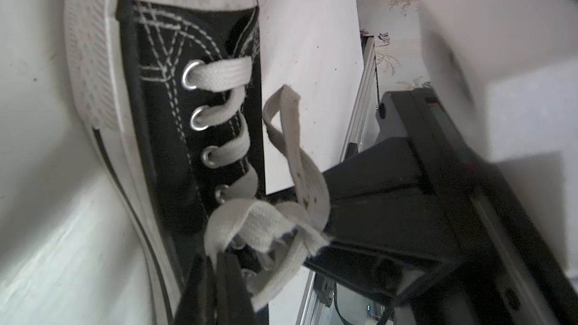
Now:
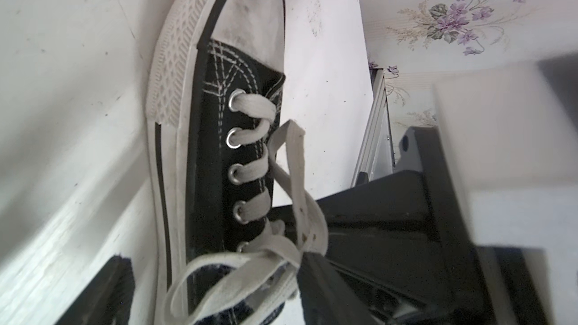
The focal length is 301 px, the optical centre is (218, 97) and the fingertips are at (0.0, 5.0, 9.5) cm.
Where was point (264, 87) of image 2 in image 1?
[229, 41]
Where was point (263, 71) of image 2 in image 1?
[224, 21]
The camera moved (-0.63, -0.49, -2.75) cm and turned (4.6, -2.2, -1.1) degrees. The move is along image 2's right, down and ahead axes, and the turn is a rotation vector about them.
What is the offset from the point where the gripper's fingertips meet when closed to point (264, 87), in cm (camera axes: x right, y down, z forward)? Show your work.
In image 1: (229, 41)
Lens distortion: small, but non-square pixels can throw off triangulation
Depth by eye ≈ 14.5 cm
Right of the camera = (x − centre x) × depth ÷ focal length = (264 − 218) × 14.5 ÷ 301 = 2.2 cm
Down from the camera = (y − centre y) × depth ÷ focal length = (87 − 97) × 14.5 ÷ 301 = -0.5 cm
From the fingertips = (right, down, depth) − fingertips = (2.2, -0.5, 14.5) − (0.0, 5.0, 9.5) = (2.2, -5.5, 5.0) cm
Between the fingers? no
